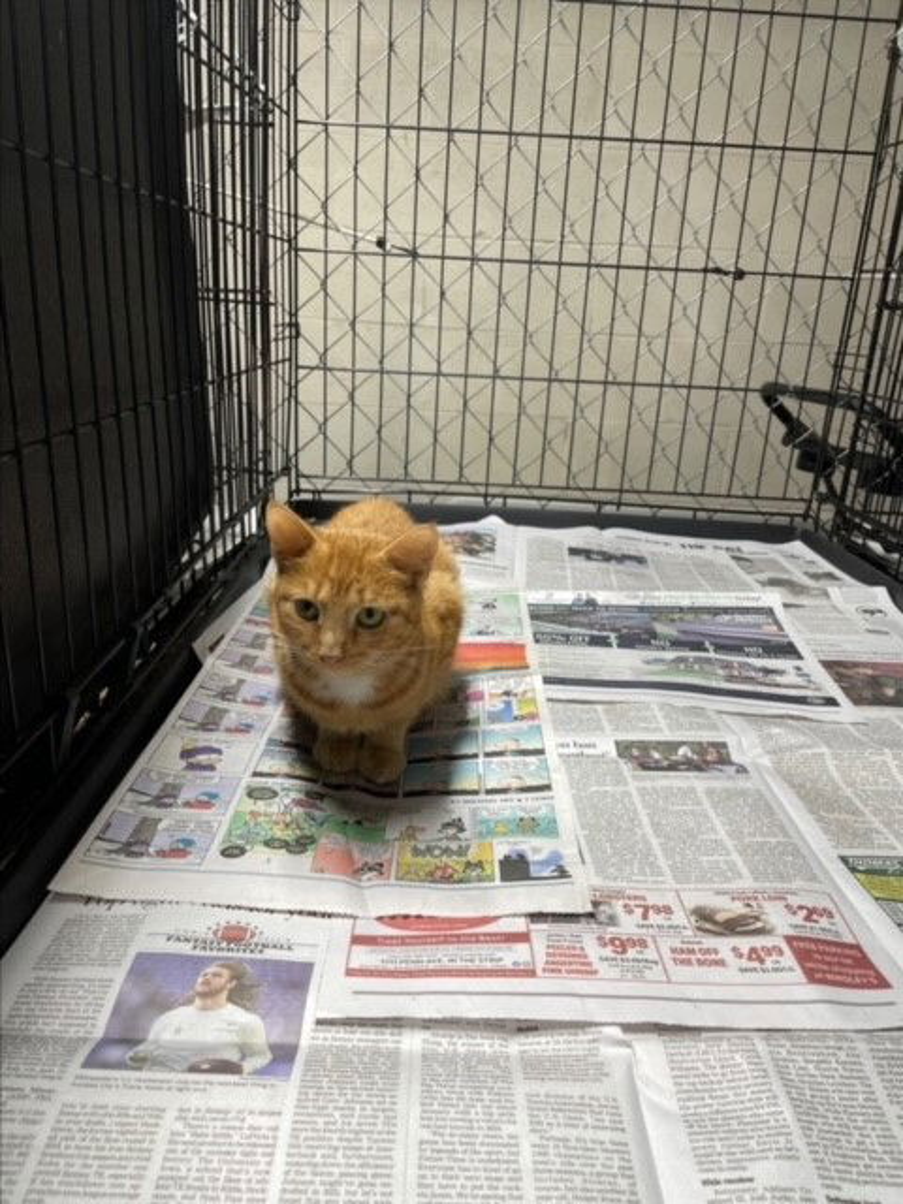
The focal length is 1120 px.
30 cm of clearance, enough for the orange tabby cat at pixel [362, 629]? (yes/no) Yes.
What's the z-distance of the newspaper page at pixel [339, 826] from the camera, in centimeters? 68.0 cm.
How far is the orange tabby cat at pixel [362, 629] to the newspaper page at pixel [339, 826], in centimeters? 12.1 cm.
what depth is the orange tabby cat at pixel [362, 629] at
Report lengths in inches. 27.5 in.
